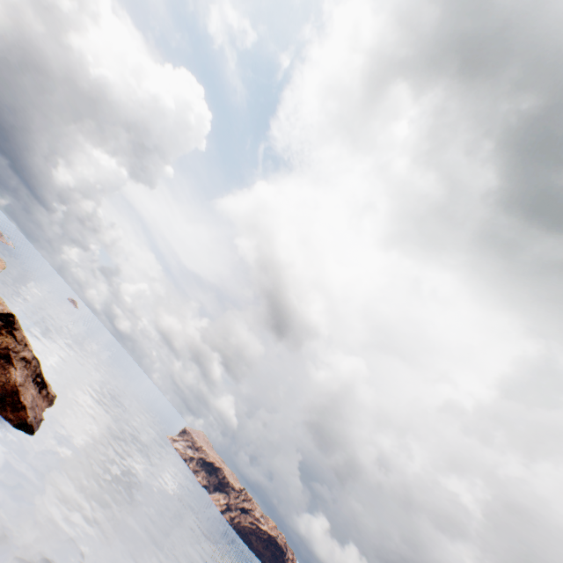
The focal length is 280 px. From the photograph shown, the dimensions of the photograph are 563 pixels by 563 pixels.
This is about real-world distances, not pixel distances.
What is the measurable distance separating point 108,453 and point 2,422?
121 ft

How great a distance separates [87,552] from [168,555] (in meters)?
29.6

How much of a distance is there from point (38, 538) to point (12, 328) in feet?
116

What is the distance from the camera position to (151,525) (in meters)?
65.6

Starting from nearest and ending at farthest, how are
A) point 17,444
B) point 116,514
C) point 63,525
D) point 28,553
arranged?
point 28,553
point 63,525
point 17,444
point 116,514

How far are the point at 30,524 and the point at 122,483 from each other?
1505 inches

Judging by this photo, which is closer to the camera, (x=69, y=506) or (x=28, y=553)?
(x=28, y=553)

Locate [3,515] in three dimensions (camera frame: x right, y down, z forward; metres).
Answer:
(-32.98, 27.77, 33.34)

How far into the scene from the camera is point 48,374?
79000mm

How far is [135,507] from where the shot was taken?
65000mm

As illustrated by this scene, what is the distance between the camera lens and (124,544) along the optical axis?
50.6 meters

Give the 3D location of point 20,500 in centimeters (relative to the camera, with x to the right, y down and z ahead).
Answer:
(-3466, 2905, 3741)

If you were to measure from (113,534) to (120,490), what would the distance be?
16.6 metres

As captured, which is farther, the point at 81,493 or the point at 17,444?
the point at 81,493

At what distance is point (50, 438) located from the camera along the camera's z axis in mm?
55125

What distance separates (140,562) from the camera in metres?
50.8

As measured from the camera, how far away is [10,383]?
48.8 meters

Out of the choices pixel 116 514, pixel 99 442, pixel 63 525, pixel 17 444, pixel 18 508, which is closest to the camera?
pixel 18 508

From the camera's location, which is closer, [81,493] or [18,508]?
[18,508]

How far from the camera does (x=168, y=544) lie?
66062 millimetres

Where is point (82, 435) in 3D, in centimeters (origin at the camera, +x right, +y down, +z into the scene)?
(-4844, 3753, 6844)

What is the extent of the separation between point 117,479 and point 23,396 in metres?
33.2

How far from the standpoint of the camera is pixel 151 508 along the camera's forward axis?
73062mm
